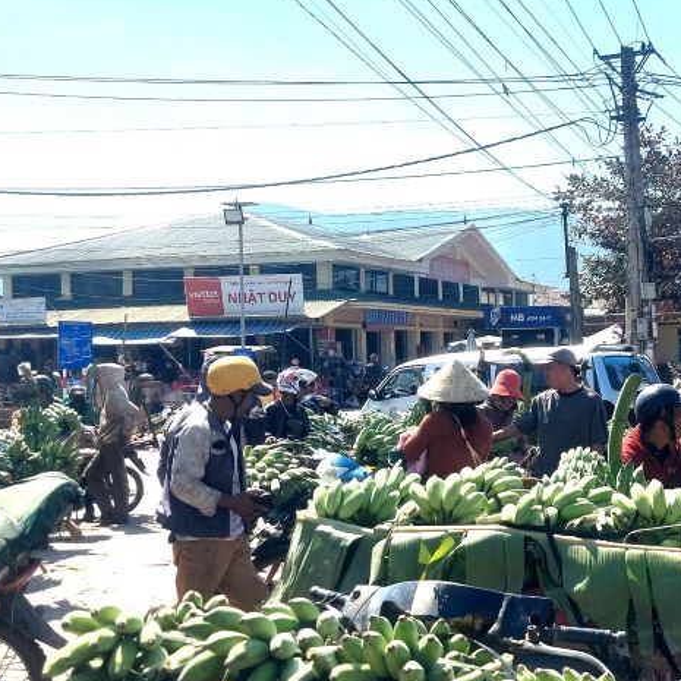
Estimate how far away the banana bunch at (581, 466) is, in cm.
596.5
